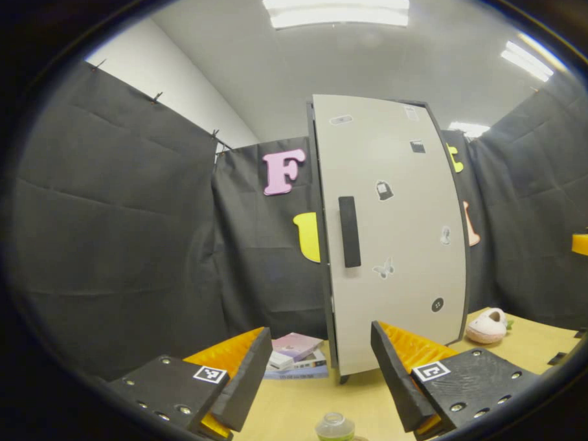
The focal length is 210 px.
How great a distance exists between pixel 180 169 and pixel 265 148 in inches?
27.64

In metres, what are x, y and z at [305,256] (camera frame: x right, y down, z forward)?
(0.066, 0.230, 1.158)

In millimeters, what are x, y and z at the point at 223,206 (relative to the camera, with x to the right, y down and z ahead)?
(-473, -101, 1320)

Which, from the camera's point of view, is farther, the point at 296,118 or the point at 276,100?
the point at 296,118

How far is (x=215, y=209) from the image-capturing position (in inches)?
52.90

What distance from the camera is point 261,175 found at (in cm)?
144.5

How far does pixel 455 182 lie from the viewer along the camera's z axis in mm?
440

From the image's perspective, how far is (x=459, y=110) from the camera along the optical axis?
1.96 metres

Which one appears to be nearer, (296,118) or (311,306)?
(311,306)

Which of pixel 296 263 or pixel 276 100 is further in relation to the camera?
pixel 276 100

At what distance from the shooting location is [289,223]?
49.54 inches

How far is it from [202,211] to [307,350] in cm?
106.1

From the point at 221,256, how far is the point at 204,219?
0.940 ft

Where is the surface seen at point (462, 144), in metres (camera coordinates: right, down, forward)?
(1.363, -0.726, 1.179)

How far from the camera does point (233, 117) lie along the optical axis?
2.55 meters

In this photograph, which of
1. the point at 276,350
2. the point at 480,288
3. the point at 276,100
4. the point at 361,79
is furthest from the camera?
the point at 276,100

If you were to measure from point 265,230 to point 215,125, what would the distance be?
1757mm

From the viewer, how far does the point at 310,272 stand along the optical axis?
3.623 feet

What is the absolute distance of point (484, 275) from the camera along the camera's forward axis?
86.9cm

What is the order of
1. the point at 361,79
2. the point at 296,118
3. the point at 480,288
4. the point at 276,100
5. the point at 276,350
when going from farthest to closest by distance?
the point at 296,118
the point at 276,100
the point at 361,79
the point at 480,288
the point at 276,350

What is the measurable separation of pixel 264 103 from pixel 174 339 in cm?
316.9

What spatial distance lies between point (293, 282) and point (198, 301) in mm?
547

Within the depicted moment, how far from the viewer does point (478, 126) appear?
81.84 inches
